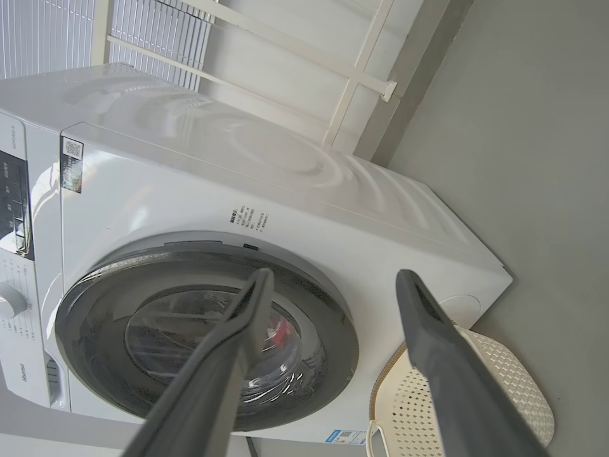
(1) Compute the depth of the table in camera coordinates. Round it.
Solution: Can't see any table.
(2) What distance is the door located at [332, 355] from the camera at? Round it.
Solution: Approx. 0.52 metres.
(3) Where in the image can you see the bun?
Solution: Bun not visible.
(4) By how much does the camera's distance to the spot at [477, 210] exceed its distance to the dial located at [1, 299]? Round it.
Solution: Approx. 0.15 metres.
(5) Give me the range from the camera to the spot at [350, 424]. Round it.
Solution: Approx. 0.71 metres.
